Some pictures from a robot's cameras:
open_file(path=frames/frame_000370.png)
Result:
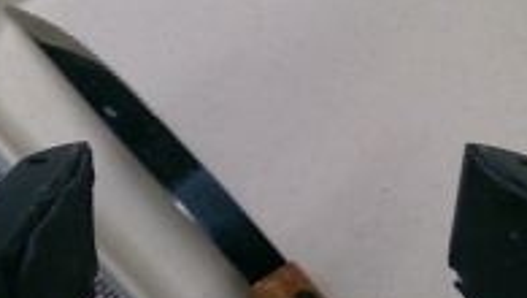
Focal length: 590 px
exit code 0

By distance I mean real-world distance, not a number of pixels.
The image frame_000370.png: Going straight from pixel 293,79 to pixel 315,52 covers 0.01 m.
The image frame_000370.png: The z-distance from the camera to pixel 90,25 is 0.17 m.
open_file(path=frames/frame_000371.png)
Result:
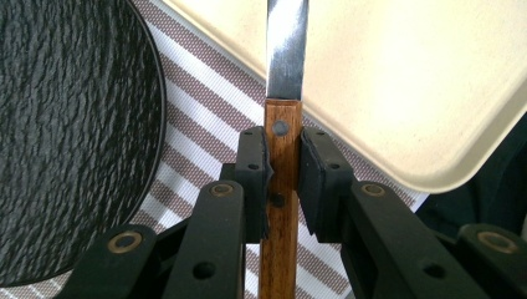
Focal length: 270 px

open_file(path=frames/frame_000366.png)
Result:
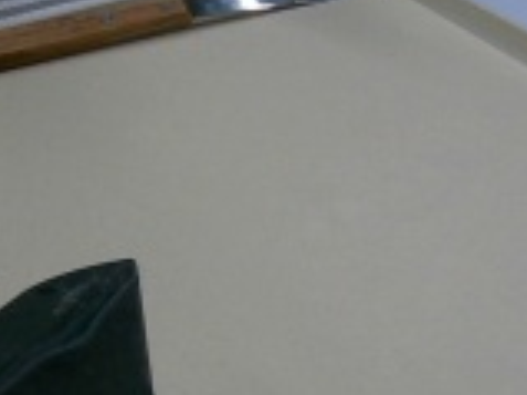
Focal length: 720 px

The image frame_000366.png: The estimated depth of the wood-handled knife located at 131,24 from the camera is 0.36 m.
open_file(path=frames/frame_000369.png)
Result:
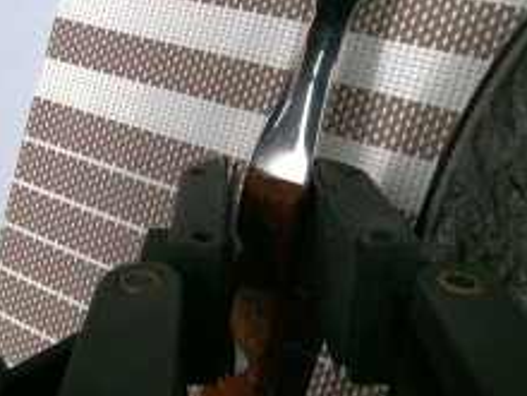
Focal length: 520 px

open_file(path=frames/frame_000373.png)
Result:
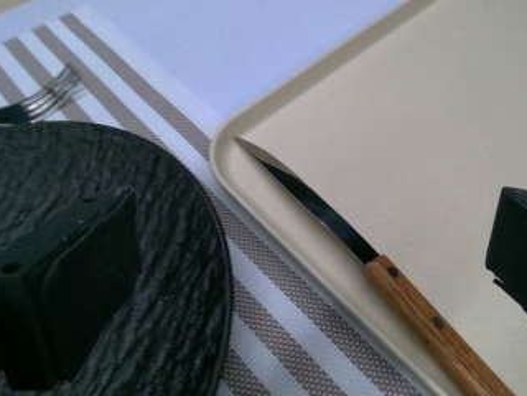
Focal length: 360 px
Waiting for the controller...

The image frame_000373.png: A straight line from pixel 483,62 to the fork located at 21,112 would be 0.32 m long.
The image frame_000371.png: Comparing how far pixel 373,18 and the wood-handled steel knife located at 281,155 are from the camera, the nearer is the wood-handled steel knife located at 281,155.
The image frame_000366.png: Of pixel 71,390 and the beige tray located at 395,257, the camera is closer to pixel 71,390.
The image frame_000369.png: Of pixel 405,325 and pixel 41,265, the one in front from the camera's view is pixel 405,325.
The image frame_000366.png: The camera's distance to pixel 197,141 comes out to 0.29 m.
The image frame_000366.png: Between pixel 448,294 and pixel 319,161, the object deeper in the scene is pixel 319,161.
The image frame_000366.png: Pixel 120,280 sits 0.08 m from the camera.
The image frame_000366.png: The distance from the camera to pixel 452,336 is 0.20 m.
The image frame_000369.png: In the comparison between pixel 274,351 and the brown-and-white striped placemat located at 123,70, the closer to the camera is pixel 274,351.
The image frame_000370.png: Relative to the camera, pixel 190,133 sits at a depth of 0.16 m.
